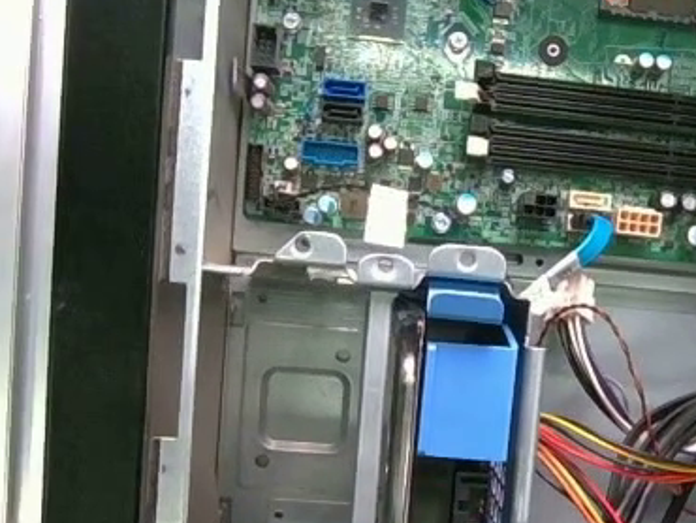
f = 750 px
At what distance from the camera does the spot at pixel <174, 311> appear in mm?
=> Maybe 159mm.
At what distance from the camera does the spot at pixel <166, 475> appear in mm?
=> Maybe 158mm.
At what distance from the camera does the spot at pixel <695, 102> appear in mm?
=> Maybe 300mm.
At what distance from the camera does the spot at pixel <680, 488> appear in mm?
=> Maybe 309mm.
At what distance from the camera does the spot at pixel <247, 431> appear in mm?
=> Maybe 325mm.
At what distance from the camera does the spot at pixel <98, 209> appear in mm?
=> Maybe 154mm.
